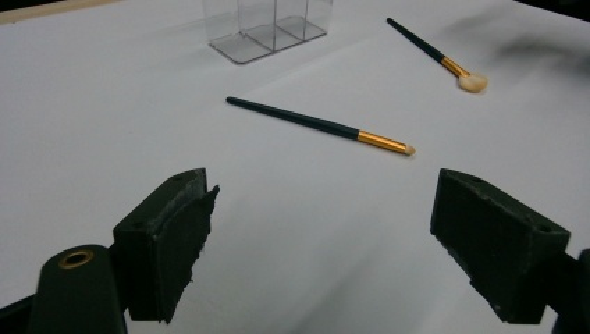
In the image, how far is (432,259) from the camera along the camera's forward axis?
0.171 m

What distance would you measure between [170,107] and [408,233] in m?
0.198

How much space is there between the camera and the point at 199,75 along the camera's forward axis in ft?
0.896

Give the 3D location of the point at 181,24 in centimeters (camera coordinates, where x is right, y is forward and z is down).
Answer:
(-12.8, 33.8, -16.1)

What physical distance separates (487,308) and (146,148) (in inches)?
8.94

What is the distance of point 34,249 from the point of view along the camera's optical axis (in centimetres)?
15.7

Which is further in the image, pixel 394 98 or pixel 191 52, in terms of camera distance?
pixel 191 52

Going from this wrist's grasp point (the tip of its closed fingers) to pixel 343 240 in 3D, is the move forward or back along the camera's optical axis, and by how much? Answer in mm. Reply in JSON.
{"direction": "forward", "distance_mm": 61}

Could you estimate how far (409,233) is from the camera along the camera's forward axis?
0.594 ft

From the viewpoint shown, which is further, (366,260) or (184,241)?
(366,260)

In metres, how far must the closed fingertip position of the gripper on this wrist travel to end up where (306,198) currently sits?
0.080

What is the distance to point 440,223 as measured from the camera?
94mm

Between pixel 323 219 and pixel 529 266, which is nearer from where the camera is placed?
pixel 529 266

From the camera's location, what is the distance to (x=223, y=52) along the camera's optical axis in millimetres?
296

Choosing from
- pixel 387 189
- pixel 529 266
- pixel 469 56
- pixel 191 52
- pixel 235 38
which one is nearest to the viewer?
pixel 529 266

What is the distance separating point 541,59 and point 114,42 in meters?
0.473

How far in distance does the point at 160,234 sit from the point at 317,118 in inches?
7.32

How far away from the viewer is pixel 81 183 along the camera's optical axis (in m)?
0.186

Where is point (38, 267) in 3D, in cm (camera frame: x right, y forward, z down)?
(-12.9, 15.1, 5.1)

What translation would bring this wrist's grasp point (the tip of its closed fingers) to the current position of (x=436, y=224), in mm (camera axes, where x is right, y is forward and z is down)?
(35, -18, 11)

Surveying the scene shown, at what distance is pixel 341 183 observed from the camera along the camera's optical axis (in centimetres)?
20.3

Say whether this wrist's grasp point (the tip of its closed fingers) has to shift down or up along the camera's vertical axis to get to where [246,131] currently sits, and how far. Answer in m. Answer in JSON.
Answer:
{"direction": "up", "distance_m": 0.034}

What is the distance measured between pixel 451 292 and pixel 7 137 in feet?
0.975

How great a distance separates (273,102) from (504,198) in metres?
0.203

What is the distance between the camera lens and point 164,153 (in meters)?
0.208

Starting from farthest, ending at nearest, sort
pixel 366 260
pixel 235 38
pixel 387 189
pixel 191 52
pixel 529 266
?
pixel 191 52 > pixel 235 38 > pixel 387 189 > pixel 366 260 > pixel 529 266

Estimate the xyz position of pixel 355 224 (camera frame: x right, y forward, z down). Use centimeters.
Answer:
(3.6, 18.2, 3.5)
